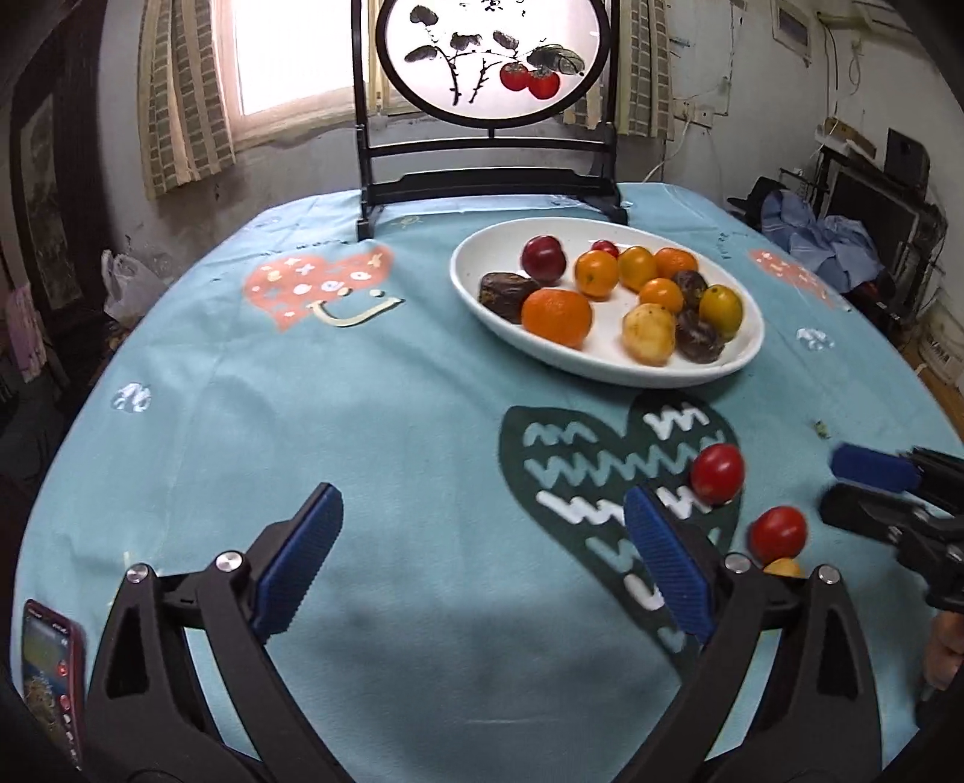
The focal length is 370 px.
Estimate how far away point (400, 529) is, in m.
0.153
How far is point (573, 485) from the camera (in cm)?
17.0
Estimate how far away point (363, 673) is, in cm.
10.4
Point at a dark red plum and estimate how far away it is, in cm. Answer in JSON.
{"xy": [542, 258], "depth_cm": 28.2}
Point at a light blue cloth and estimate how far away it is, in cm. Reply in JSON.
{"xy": [374, 434], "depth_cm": 19.2}
